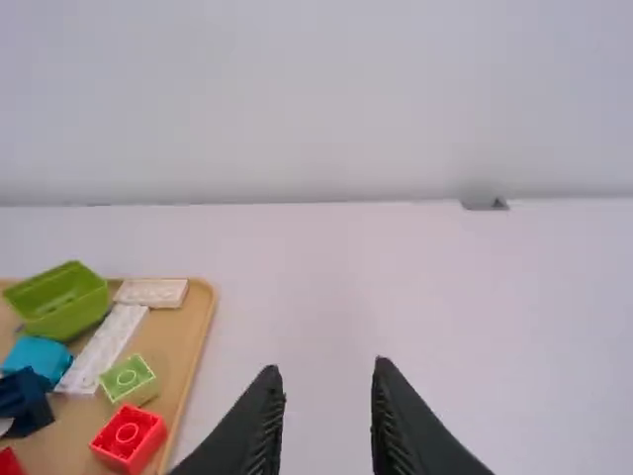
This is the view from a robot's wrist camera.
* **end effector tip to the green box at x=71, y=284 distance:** 35.7 cm
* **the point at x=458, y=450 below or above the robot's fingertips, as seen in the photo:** below
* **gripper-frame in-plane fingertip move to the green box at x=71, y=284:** 23.9 cm left, 12.2 cm down
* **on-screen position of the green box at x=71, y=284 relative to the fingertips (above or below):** above
